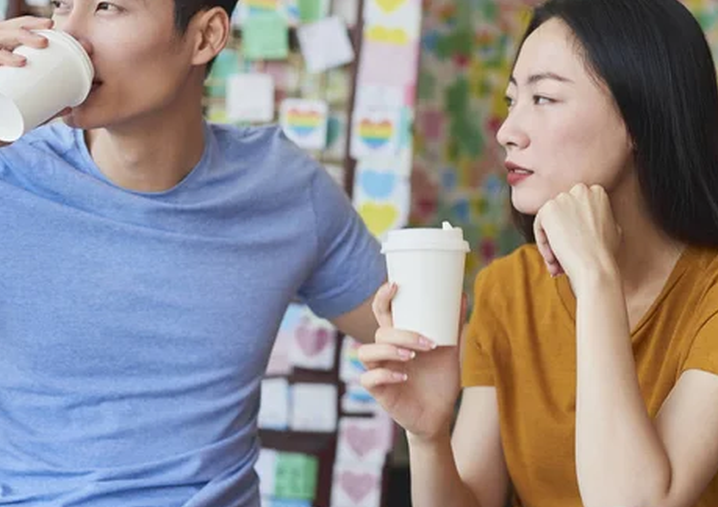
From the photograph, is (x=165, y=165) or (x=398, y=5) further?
(x=398, y=5)

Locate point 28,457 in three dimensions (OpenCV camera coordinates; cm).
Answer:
(-45, 28, 158)

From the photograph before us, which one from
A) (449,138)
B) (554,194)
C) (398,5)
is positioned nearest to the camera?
(554,194)

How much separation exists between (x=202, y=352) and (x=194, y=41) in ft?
1.54

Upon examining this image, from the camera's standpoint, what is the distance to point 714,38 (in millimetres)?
4239

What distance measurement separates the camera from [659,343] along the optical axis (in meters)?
1.50

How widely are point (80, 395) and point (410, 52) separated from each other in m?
1.53

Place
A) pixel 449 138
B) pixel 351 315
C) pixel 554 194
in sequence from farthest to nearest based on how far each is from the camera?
pixel 449 138, pixel 351 315, pixel 554 194

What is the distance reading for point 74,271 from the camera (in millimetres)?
1602

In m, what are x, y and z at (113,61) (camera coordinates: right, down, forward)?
(-0.34, -0.26, 1.60)

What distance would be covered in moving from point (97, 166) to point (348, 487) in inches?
57.5

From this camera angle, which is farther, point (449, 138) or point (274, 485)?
point (449, 138)

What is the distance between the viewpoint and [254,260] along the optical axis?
171 centimetres

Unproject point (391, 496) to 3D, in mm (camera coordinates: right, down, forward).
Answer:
(101, 751, 3558)

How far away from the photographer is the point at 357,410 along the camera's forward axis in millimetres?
2913

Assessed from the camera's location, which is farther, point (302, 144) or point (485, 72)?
point (485, 72)

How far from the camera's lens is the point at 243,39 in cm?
288

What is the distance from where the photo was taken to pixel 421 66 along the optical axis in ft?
13.0

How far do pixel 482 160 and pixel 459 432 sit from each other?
8.28 feet

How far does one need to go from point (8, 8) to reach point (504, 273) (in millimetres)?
1721

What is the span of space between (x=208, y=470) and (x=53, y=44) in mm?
610

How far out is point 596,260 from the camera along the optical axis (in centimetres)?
134

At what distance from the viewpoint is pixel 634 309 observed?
155cm
